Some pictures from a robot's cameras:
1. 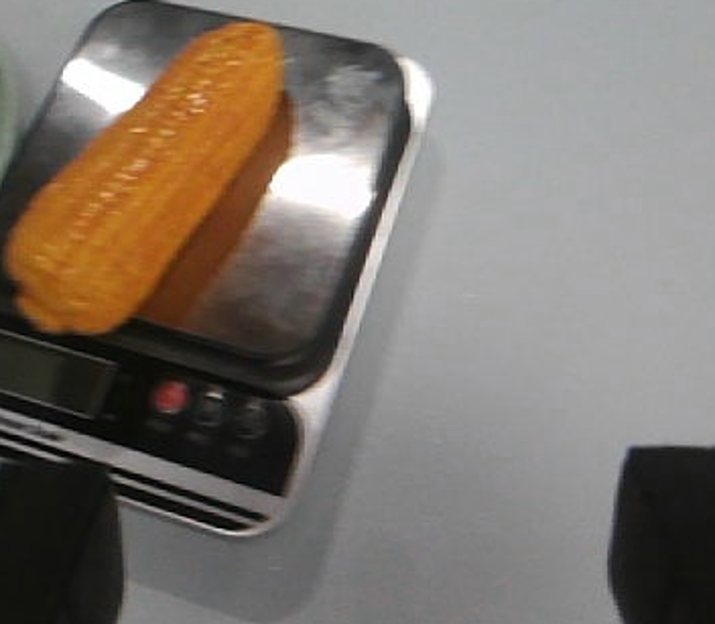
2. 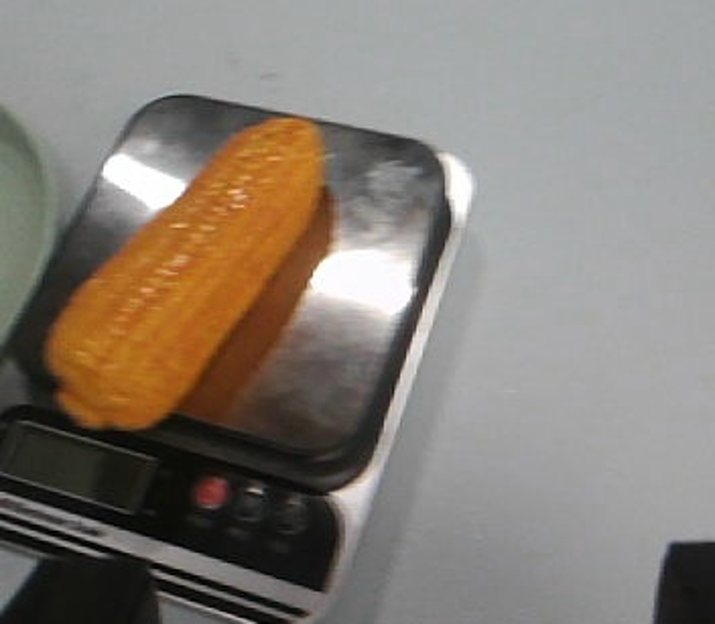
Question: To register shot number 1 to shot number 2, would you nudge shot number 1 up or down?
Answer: Down.

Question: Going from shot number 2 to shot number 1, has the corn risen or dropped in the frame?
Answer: Risen.

